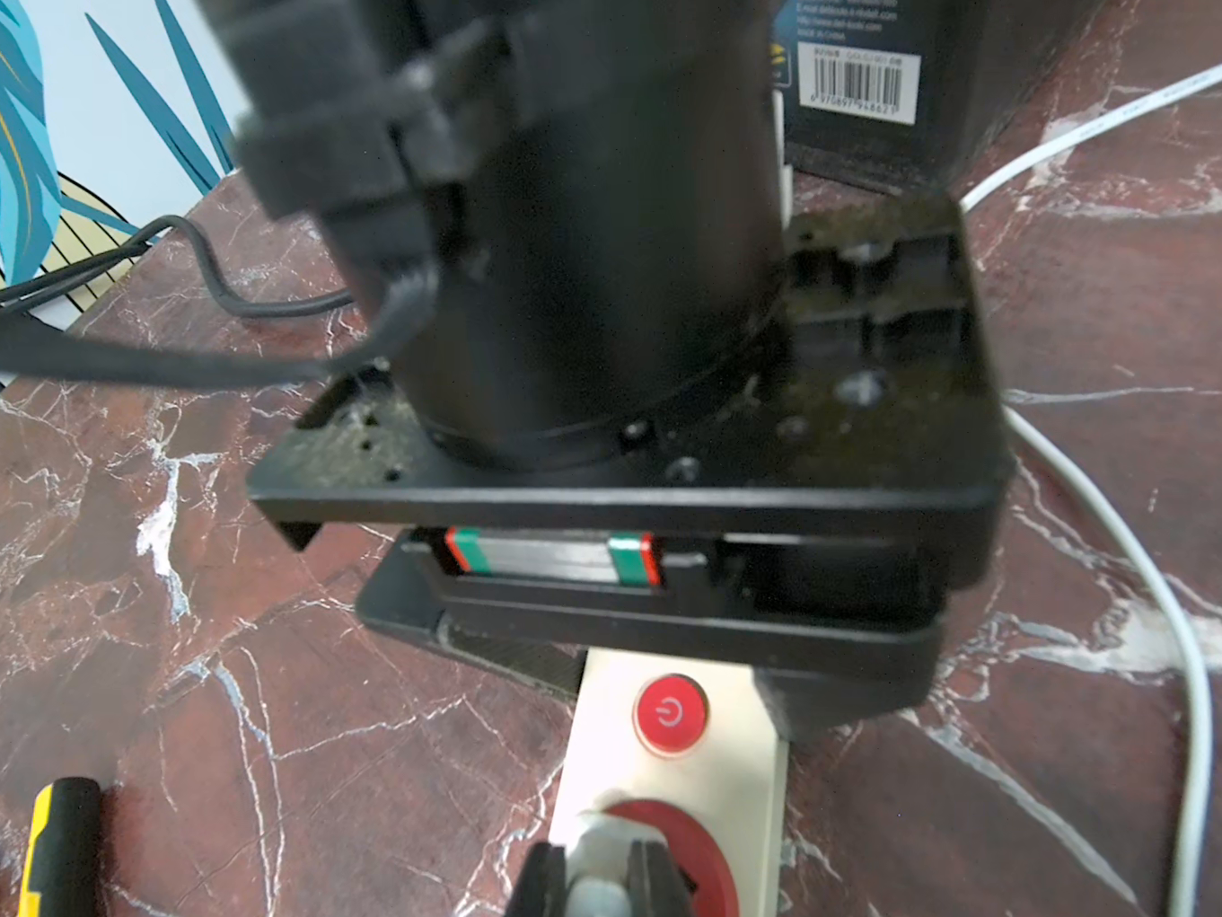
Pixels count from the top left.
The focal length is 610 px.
Prompt: Tell me how wide the round red power button is. Measure in mm.
Response: 17 millimeters.

Prompt: What's the depth to the white plug? Measure in mm.
Response: 100 millimeters.

Prompt: What's the range from the camera to the round red power button? Measure in mm.
Response: 133 millimeters.

